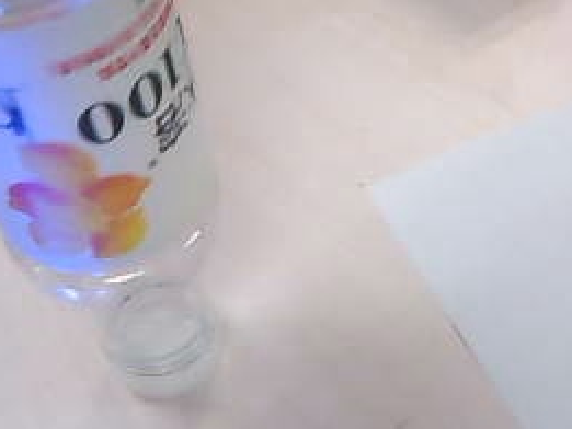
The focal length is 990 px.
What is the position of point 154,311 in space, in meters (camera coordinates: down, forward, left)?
(0.036, 0.370, 0.049)

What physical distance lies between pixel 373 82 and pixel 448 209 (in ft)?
0.255

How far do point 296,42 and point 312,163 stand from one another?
73 mm

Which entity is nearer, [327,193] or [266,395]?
[266,395]

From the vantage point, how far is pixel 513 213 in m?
0.383

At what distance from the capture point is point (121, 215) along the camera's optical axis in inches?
9.90

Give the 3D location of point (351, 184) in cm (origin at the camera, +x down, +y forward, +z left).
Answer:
(-1.2, 40.1, -2.7)

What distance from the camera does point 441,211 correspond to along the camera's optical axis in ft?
1.273

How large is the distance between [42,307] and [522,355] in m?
0.179

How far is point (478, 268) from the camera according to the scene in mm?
369

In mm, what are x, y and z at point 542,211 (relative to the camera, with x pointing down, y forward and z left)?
(-1, 382, -99)

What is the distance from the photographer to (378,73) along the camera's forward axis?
43.9 centimetres

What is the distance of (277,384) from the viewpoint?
348mm

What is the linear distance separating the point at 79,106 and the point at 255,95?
0.221m

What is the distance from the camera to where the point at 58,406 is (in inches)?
13.89

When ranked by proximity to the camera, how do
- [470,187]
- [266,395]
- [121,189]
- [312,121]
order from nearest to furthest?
[121,189], [266,395], [470,187], [312,121]

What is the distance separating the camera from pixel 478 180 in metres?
0.395

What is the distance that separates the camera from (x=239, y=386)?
350 mm

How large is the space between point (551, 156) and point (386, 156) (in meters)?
0.066

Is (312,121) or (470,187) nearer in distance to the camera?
(470,187)

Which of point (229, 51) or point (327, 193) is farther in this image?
point (229, 51)

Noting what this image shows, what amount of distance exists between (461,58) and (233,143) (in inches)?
4.24

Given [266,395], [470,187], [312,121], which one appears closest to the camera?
[266,395]
